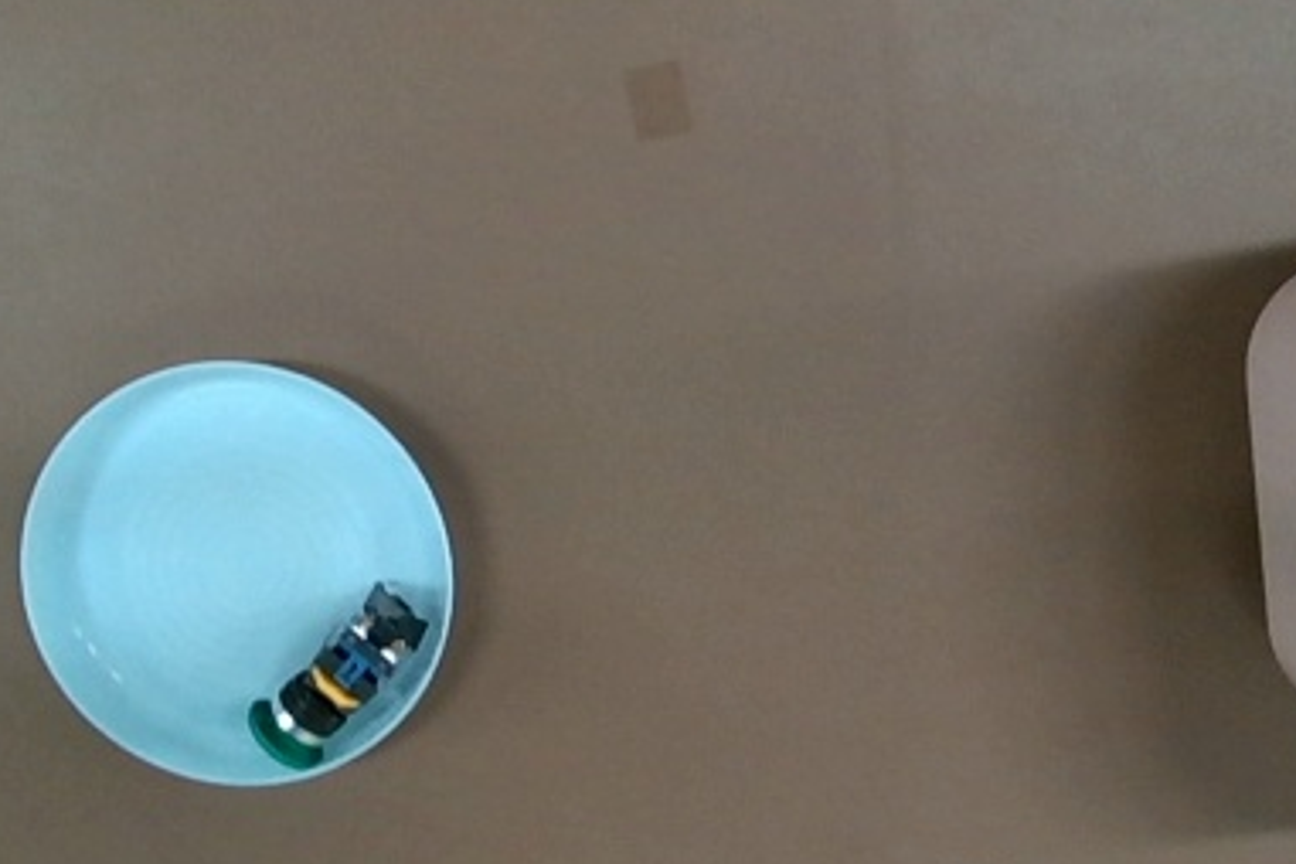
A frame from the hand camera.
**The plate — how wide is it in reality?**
I'd estimate 186 mm.

